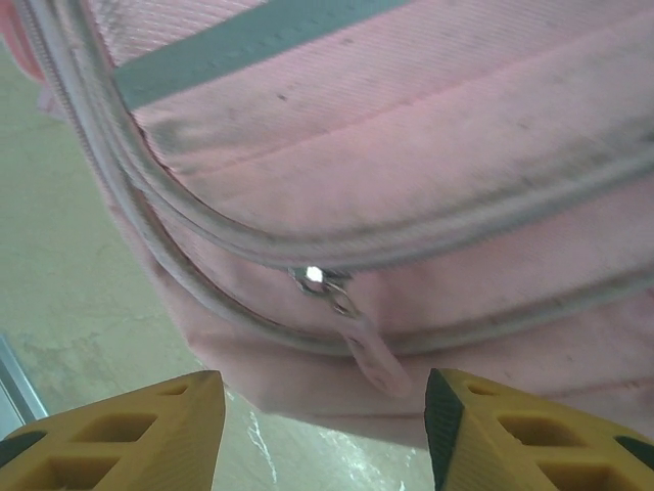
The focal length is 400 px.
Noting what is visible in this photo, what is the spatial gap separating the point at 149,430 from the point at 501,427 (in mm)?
59

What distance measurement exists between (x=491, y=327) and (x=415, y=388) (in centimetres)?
2.7

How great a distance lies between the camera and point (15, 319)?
9.55 inches

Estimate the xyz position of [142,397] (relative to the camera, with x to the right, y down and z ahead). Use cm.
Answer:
(-3.5, 2.9, 7.6)

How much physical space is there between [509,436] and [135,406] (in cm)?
6.5

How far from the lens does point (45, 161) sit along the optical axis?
24.4cm

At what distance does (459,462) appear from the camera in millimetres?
74

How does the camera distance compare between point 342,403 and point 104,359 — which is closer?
point 342,403

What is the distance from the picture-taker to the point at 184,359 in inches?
8.31

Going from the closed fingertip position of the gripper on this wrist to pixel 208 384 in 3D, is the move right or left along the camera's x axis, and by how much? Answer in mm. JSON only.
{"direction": "left", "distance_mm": 25}

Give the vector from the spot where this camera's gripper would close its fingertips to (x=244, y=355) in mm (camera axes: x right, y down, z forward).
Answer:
(-24, -1, 25)

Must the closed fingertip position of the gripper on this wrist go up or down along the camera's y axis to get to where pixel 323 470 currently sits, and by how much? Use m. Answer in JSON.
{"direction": "down", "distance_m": 0.073}

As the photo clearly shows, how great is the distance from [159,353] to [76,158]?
4.99 inches

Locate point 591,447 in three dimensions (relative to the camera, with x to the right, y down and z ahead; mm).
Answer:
(41, 31, 61)

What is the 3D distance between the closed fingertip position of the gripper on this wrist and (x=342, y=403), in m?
0.027

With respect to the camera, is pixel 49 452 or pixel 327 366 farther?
pixel 327 366

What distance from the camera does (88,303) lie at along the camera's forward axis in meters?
0.229

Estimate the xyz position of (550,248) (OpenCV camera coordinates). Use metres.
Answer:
(0.057, 0.001, 0.101)

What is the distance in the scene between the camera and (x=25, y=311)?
0.241 meters

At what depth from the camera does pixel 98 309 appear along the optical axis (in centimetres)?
22.7

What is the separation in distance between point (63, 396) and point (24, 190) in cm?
12.7

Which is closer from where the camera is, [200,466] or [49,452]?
[49,452]

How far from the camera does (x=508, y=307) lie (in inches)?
4.15

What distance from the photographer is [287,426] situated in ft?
0.638

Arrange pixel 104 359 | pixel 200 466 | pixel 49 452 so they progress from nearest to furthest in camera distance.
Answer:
pixel 49 452 < pixel 200 466 < pixel 104 359

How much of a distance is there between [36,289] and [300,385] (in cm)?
20.7

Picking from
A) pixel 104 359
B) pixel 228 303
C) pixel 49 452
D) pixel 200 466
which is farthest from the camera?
pixel 104 359
